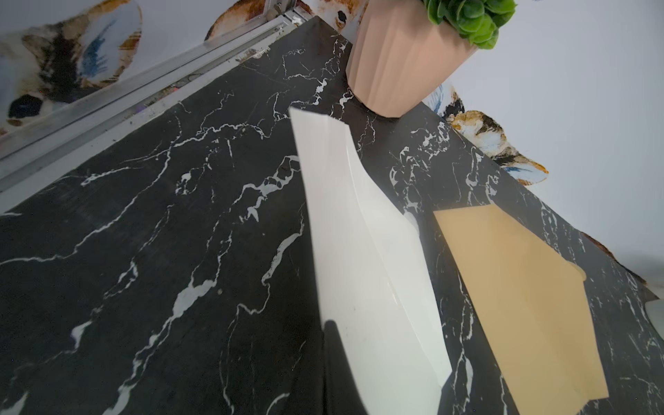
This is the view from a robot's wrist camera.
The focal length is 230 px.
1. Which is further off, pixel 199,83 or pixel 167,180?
pixel 199,83
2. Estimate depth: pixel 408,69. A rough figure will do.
around 252 millimetres
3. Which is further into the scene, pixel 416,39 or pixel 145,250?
pixel 416,39
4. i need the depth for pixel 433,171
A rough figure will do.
around 316 millimetres
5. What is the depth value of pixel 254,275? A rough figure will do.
around 169 millimetres
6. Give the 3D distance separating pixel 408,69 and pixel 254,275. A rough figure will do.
around 248 millimetres
